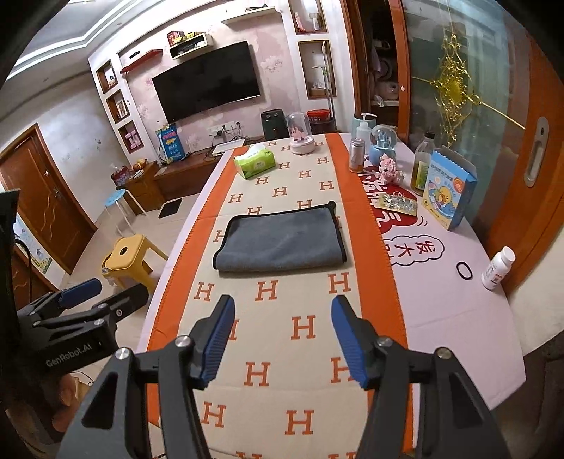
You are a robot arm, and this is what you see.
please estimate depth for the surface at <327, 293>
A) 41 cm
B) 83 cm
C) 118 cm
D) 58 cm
A
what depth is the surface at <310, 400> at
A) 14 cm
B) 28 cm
B
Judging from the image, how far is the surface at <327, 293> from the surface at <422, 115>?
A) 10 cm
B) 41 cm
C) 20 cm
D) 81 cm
D
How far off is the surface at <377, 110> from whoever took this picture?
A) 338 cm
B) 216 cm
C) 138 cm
C
